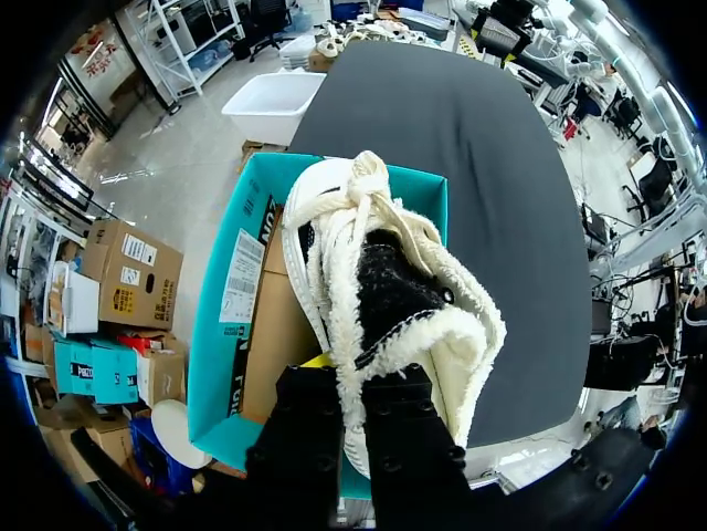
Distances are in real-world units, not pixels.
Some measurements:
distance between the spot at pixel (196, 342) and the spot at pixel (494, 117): 29 in
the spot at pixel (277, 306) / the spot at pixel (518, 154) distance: 24 in
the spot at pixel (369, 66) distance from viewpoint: 21 in
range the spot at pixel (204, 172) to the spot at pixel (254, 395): 65 in
